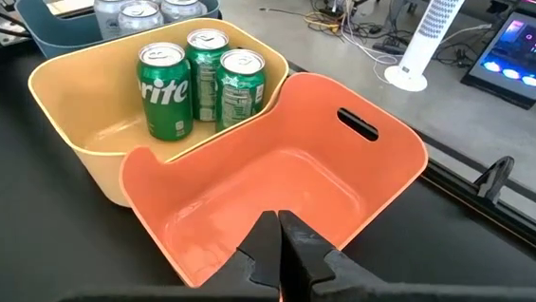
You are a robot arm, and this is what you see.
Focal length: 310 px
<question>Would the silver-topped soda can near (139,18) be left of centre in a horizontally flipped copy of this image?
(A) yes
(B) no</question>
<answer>(B) no</answer>
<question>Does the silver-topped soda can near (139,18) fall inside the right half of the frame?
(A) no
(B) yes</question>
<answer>(A) no</answer>
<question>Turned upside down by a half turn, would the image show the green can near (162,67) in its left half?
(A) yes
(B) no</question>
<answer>(B) no</answer>
